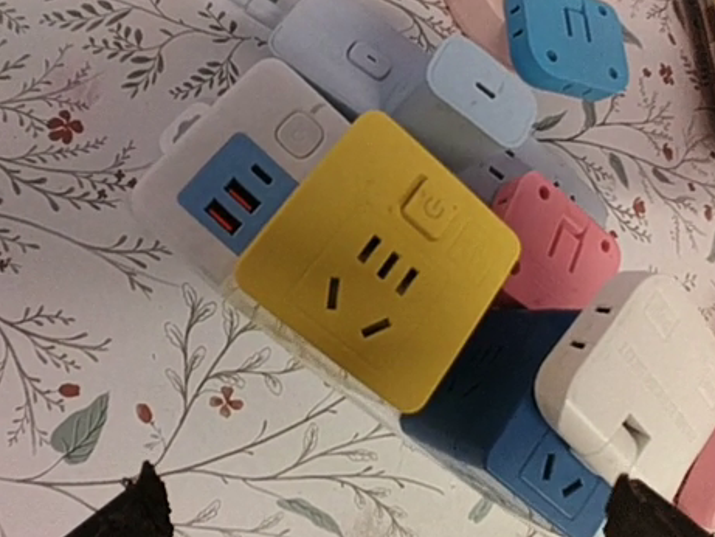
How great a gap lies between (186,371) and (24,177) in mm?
101

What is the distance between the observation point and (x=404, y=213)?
133 mm

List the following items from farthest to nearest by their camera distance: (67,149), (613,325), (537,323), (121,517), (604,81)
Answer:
(604,81)
(67,149)
(537,323)
(613,325)
(121,517)

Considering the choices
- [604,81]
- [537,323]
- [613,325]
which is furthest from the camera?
[604,81]

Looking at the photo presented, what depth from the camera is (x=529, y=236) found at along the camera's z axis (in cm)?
19.7

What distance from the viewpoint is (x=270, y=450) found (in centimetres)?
20.4

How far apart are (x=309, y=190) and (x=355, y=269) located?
22mm

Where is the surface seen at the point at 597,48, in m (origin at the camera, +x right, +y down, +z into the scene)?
(0.115, -0.105, 0.221)

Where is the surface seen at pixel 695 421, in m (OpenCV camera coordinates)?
(0.106, 0.050, 0.139)

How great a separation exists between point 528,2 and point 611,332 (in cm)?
15.9

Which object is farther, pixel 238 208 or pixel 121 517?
pixel 238 208

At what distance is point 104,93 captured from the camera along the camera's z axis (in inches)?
7.55

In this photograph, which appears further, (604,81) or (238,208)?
(604,81)

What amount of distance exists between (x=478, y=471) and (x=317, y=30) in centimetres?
16.9

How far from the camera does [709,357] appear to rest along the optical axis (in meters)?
0.14

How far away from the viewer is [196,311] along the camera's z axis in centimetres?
20.0

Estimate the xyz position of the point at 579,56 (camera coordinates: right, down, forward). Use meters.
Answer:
(0.102, -0.098, 0.216)

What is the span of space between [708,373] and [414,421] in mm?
102

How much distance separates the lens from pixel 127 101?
195mm

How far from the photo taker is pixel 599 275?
20.9 centimetres

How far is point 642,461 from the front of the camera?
13.3cm

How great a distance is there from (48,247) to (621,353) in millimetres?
200

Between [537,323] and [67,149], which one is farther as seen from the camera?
[67,149]
